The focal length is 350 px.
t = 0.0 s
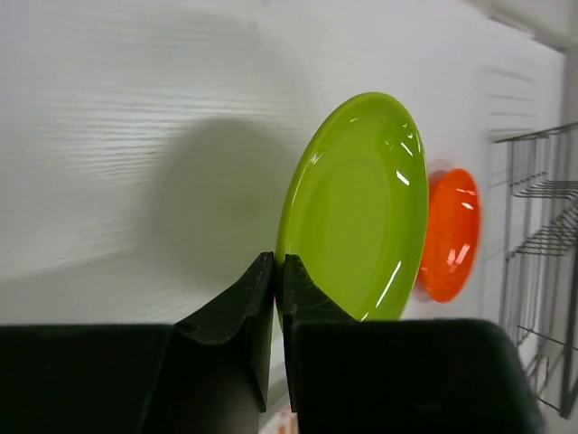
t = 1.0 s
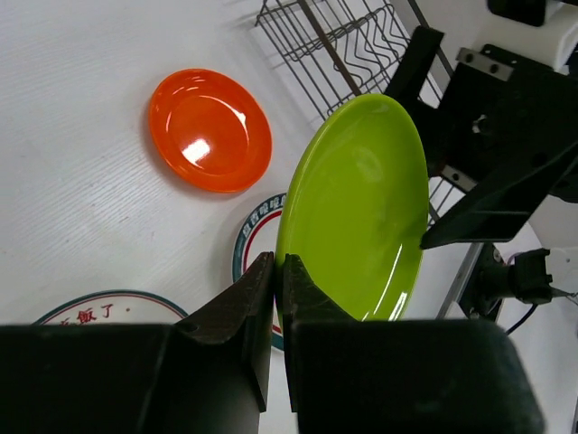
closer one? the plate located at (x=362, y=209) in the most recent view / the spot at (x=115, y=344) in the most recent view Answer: That would be the spot at (x=115, y=344) in the most recent view.
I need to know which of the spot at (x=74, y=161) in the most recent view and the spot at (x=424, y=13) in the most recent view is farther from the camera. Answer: It would be the spot at (x=424, y=13) in the most recent view.
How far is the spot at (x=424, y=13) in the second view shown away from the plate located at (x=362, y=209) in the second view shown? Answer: Just about 741 millimeters.
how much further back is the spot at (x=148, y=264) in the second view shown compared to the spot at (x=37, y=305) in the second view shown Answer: I'd say 58 millimeters.
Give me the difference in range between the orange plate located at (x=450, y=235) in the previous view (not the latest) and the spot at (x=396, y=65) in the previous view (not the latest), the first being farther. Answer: I'd say 107 millimeters.
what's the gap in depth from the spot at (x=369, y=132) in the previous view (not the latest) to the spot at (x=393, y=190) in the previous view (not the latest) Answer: 32 millimeters farther.
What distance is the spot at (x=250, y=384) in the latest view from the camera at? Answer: Estimated at 71 millimeters.
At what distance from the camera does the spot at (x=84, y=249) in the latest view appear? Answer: 321 millimeters.
